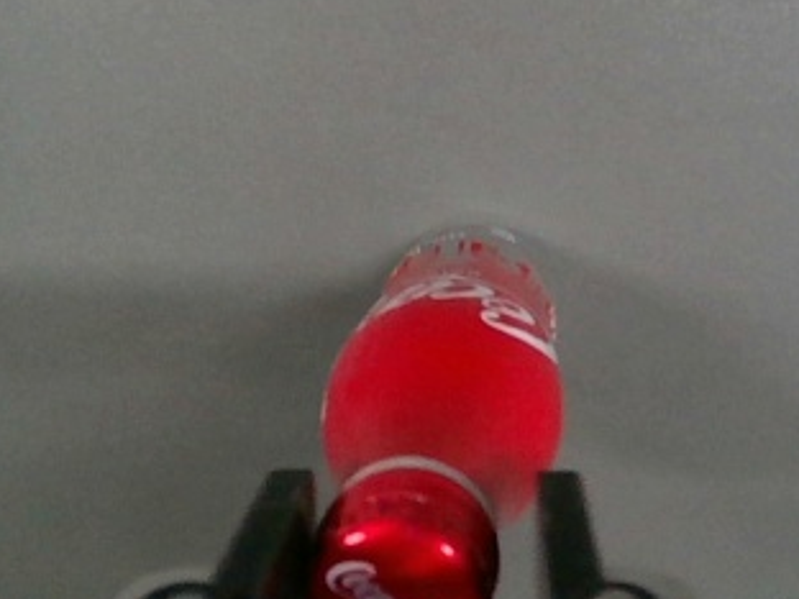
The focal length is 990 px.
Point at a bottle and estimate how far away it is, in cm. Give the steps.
Pixel: (446, 387)
Opposite edges: (325, 448), (547, 467)
Size in pixels = √((547 - 325)² + (467 - 448)²) = 223 px
Physical size ≈ 4.0 cm
Distance from the camera = focal length × physical size / size in pixels = 990 × 4.0 / 223 = 17.8 cm
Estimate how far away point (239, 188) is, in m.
0.311
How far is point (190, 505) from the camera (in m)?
0.323
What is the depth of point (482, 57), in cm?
30.4
